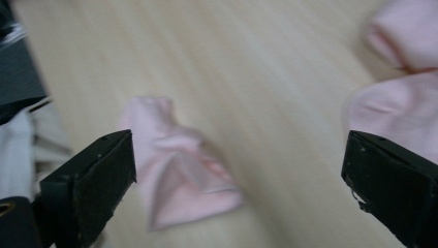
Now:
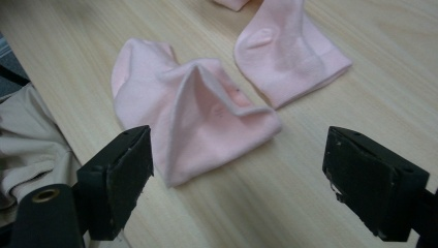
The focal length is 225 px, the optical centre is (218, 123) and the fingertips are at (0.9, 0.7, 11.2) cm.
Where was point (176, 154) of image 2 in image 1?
[156, 209]
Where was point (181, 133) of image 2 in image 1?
[160, 197]
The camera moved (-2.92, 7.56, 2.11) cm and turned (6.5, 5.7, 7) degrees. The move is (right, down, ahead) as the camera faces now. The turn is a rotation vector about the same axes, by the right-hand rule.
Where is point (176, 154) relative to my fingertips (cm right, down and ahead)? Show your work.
In image 1: (156, 209)
Lens distortion: small
Without the rotation = (156, 209) rotated by (-6.5, -5.7, -7) degrees = (141, 252)
Disparity in y = 252 - 154 = 98 px
Pixels from centre = 252 - 123 = 129 px
Depth = (focal length × move down - pixels from centre × move ahead) / disparity = (225 × 7.56 - 129 × 2.11) / 98 = (1701 - 272.19) / 98 = 1428.81 / 98 = 14.6 cm
Right of the camera = (x - centre x) × depth / focal length = (176 - 218) × 14.6 / 225 = -2.7 cm
Down from the camera = (y - centre y) × depth / focal length = (154 - 123) × 14.6 / 225 = 2.0 cm
Offset = (right, down, depth) - fingertips = (-2.7, 2.0, 14.6) - (0.9, 0.7, 11.2) = (-3.6, 1.3, 3.4) cm
Between the fingers? no
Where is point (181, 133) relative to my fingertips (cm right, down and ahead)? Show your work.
In image 1: (160, 197)
Lens distortion: small
Without the rotation = (160, 197) rotated by (-6.5, -5.7, -7) degrees = (144, 238)
Disparity in y = 238 - 133 = 105 px
Pixels from centre = 238 - 123 = 115 px
Depth = (focal length × move down - pixels from centre × move ahead) / disparity = (225 × 7.56 - 115 × 2.11) / 105 = (1701 - 242.65) / 105 = 1458.35 / 105 = 13.9 cm
Right of the camera = (x - centre x) × depth / focal length = (181 - 218) × 13.9 / 225 = -2.3 cm
Down from the camera = (y - centre y) × depth / focal length = (133 - 123) × 13.9 / 225 = 0.6 cm
Offset = (right, down, depth) - fingertips = (-2.3, 0.6, 13.9) - (0.9, 0.7, 11.2) = (-3.2, -0.1, 2.7) cm
Between the fingers? no
